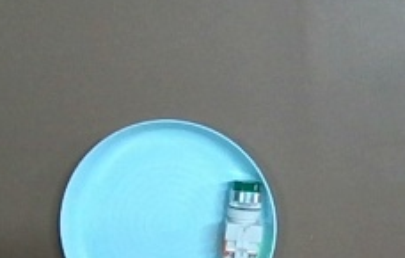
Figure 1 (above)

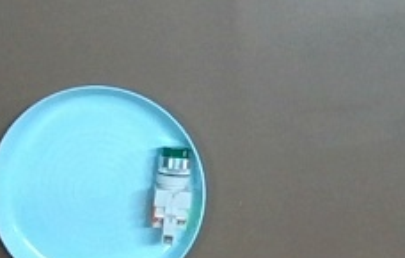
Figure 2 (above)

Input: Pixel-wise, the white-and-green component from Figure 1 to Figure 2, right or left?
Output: left
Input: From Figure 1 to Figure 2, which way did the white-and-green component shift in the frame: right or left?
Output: left
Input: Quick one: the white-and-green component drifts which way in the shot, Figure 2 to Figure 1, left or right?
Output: right
